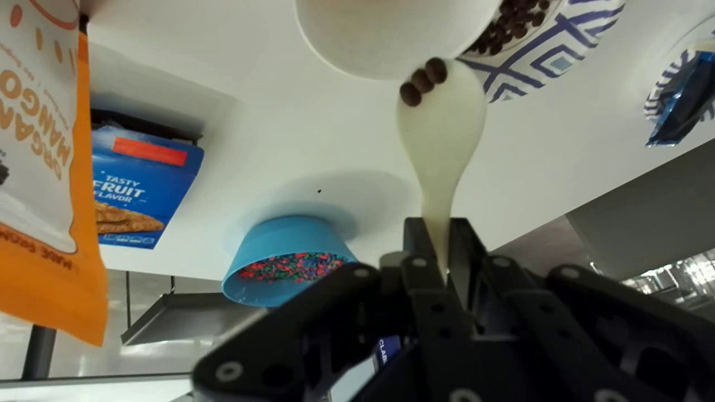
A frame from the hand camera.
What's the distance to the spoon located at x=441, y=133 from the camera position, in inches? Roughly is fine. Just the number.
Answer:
7
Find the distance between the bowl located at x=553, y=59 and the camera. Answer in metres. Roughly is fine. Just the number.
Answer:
0.33
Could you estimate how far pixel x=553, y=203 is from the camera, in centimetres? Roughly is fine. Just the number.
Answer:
63
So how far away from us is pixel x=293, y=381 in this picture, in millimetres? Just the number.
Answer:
85
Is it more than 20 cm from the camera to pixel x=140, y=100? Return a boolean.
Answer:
True
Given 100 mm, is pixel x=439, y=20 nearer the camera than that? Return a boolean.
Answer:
False
